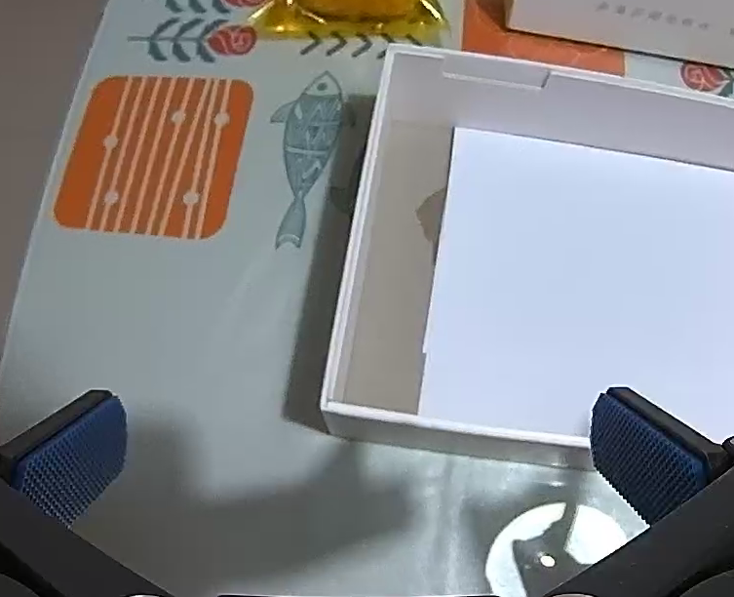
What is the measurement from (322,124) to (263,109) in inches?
1.37

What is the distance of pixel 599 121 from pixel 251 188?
0.186 meters

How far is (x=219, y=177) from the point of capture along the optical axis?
1.258 ft

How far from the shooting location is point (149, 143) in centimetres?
39.0

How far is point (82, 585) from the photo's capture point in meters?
0.067

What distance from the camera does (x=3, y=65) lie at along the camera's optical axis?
52.40 inches

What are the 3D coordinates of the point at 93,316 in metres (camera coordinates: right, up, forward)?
(-0.141, -0.011, 0.358)

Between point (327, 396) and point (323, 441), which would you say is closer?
point (327, 396)

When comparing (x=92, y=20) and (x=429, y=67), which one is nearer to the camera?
(x=429, y=67)

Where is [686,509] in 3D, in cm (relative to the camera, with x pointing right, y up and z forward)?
(3.9, -2.7, 8.1)

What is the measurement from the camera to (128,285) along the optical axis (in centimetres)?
36.3

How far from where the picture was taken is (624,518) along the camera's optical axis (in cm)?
32.2

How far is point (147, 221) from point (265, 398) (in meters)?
0.115

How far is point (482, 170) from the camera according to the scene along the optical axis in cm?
37.1

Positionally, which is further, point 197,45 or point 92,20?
point 92,20

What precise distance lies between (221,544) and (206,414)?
0.208 feet

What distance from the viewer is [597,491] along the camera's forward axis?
32.7 cm
